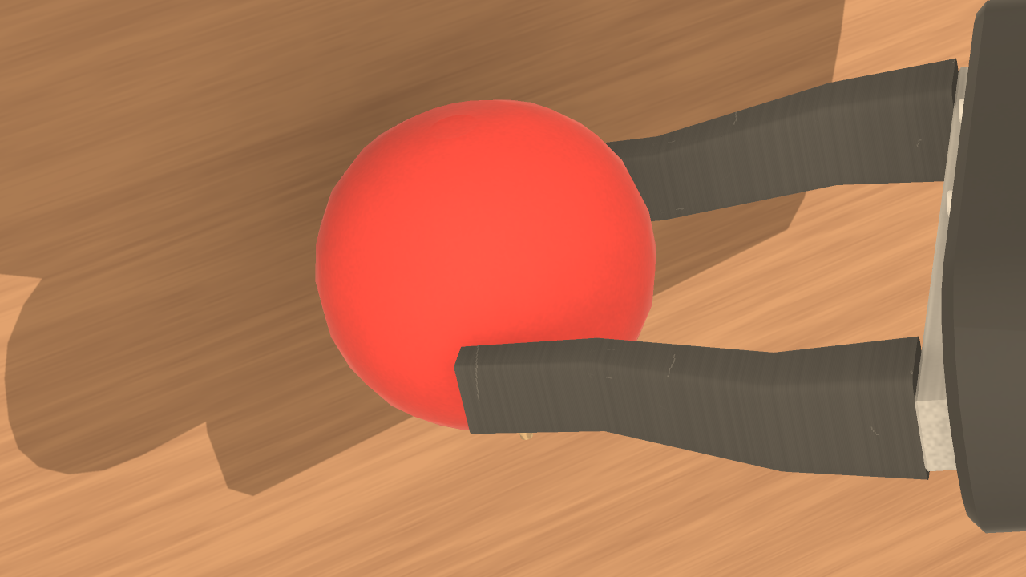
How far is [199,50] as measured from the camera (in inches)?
21.87

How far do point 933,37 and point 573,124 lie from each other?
0.150 m

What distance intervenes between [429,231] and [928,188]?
0.205 metres

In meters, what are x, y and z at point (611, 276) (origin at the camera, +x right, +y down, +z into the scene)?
(0.018, -0.002, 0.549)

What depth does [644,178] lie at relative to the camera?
59.3 centimetres

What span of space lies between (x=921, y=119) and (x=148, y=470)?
169 mm

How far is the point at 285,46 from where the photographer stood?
1.863ft

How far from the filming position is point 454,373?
54.7cm

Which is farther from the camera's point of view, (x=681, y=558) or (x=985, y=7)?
(x=681, y=558)

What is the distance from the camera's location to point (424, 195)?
545 millimetres

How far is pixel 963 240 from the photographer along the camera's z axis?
502mm

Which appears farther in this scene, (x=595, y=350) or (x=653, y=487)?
(x=653, y=487)

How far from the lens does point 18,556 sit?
0.590 metres

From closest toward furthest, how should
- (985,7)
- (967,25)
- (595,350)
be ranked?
1. (595,350)
2. (985,7)
3. (967,25)

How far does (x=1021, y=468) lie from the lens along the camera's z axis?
493 millimetres

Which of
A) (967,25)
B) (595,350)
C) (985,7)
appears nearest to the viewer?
(595,350)

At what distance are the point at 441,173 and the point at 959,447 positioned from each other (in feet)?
0.366

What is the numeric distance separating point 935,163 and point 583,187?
0.083 metres

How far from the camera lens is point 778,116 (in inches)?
23.30

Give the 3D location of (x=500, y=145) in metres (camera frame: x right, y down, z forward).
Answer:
(-0.002, -0.026, 0.550)

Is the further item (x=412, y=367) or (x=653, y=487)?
(x=653, y=487)

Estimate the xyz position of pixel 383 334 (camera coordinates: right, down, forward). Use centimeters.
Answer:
(-2.4, 0.8, 54.9)

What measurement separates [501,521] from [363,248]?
142mm
